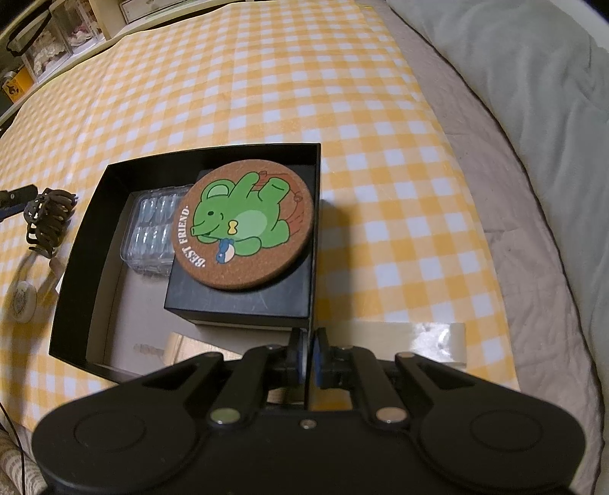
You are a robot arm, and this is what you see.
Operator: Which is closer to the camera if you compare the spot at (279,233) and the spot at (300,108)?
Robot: The spot at (279,233).
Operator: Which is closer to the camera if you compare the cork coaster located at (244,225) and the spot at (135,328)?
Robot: The cork coaster located at (244,225).
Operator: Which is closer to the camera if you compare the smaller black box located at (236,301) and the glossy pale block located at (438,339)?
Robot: The smaller black box.
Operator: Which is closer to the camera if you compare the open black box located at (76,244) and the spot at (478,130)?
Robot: The open black box located at (76,244).
